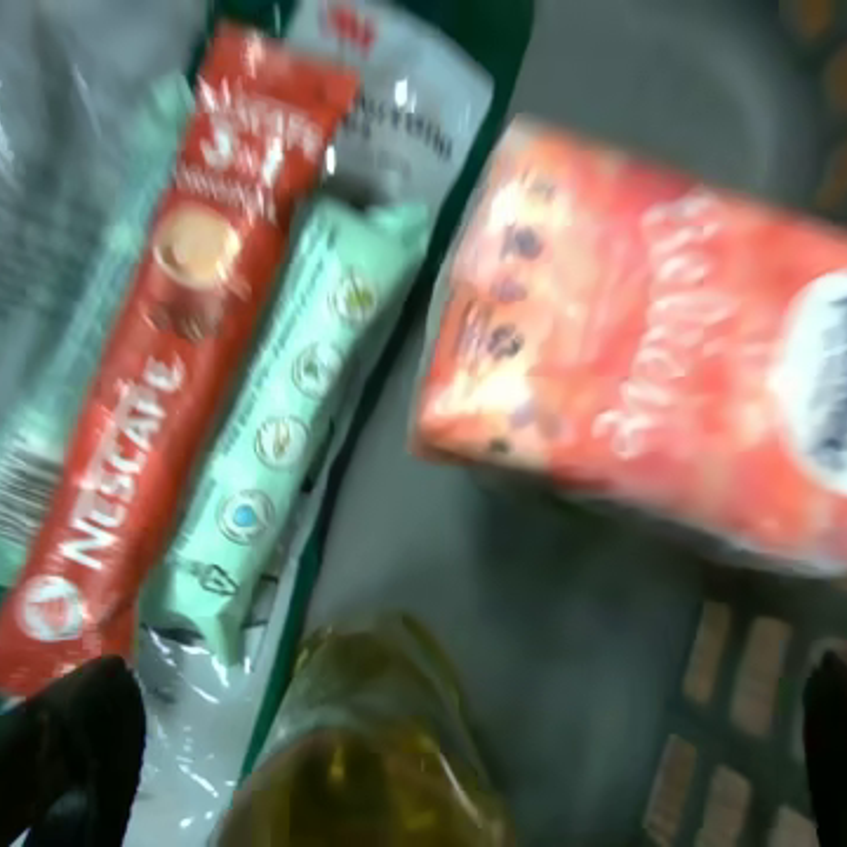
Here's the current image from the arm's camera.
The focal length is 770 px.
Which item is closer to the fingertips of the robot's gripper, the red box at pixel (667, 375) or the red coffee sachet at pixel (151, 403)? The red box
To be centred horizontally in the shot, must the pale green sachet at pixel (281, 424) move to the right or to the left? Right
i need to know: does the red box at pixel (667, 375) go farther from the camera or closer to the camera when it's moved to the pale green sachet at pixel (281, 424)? Farther
